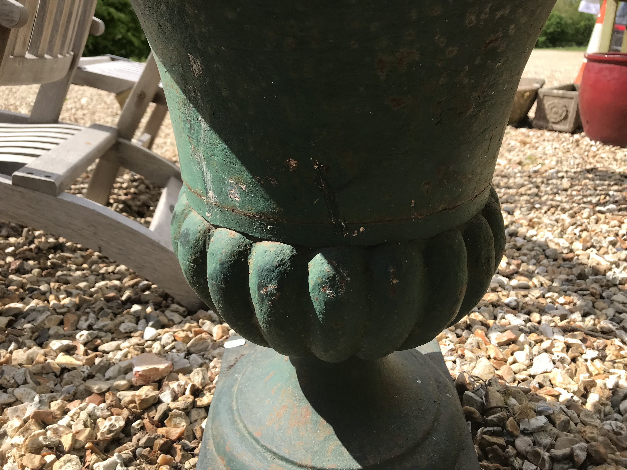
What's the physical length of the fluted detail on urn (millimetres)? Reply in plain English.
At its longest, the fluted detail on urn measures roughly 310 millimetres.
